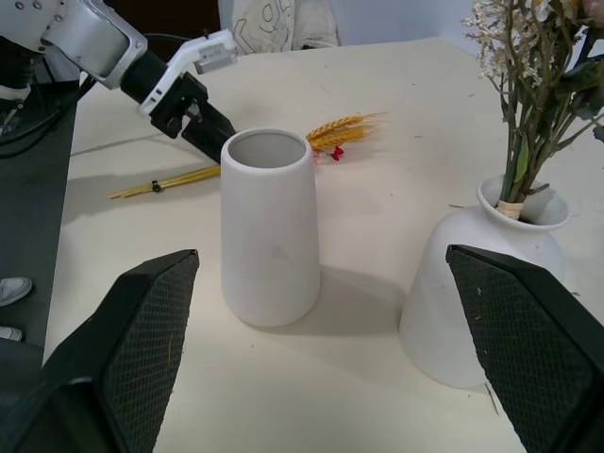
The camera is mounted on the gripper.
The camera is separated from pixel (301, 157) by 24.0cm.
The z-distance from the camera to pixel (529, 226) is 18.5cm.
Between pixel (176, 304) and pixel (56, 289), the one that comes first in depth is pixel (176, 304).
The distance between the lens and pixel (24, 53) is 30.1cm.
The estimated depth of pixel (146, 377) from the camera is 6.7cm.
